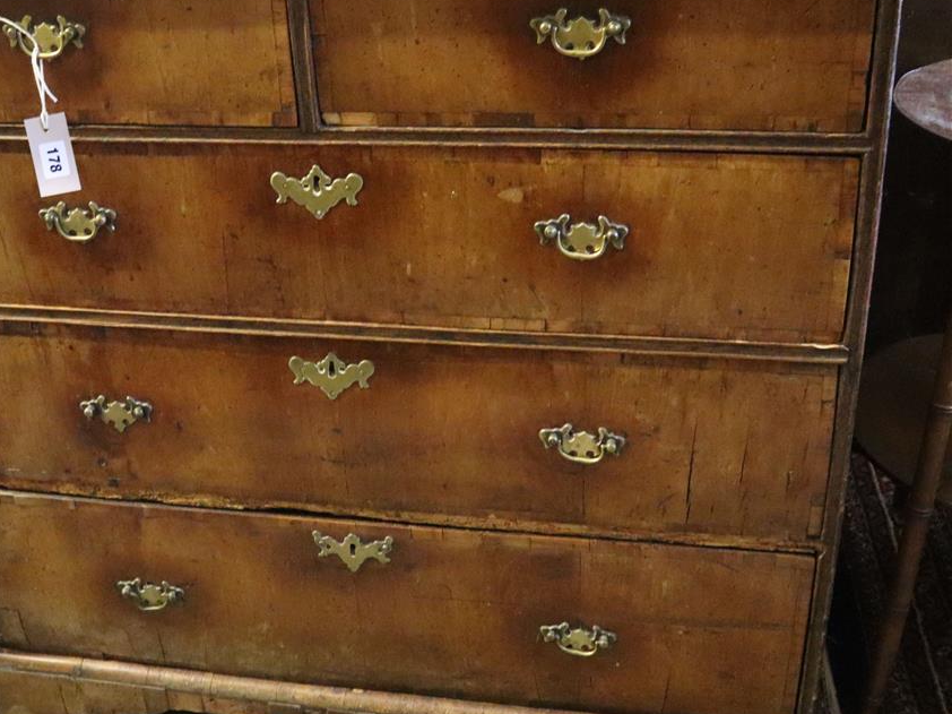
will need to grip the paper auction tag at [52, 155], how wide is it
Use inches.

Measured across, the paper auction tag at [52, 155] comes to 1.3 in.

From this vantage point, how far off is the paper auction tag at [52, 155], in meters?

From the viewpoint of this photo, the paper auction tag at [52, 155] is 1.524 m away.

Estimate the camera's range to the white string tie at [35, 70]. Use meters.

The white string tie at [35, 70] appears at a camera distance of 1.489 m.

